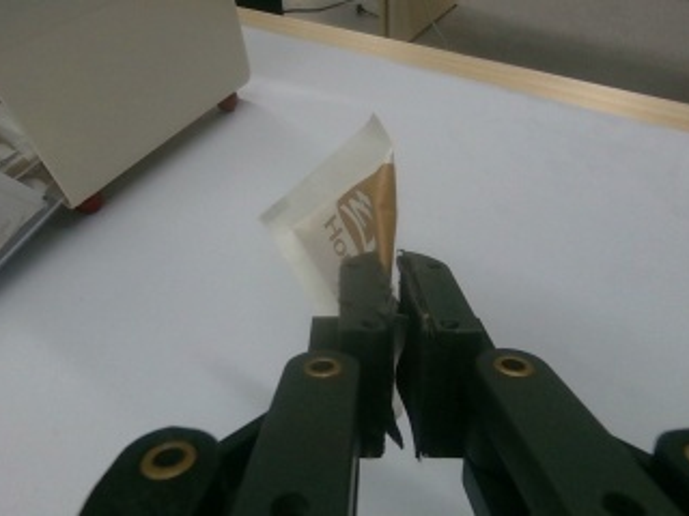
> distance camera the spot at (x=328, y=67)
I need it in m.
0.372 m.
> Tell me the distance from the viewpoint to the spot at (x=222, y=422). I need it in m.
0.190 m.
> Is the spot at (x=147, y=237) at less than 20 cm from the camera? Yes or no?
No.
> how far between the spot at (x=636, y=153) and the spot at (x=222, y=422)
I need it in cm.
27.8 cm.
